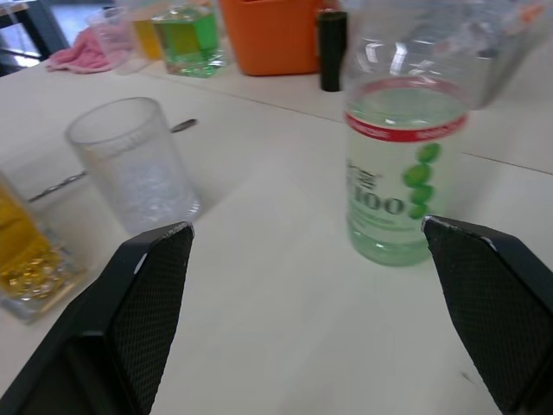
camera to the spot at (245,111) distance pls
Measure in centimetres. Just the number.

42.3

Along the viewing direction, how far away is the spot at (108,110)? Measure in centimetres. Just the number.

25.9

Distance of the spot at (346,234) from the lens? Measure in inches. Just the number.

9.8

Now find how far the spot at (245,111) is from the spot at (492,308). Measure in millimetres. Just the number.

388

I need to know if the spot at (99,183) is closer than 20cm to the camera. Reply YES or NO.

NO

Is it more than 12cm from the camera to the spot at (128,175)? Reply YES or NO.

YES

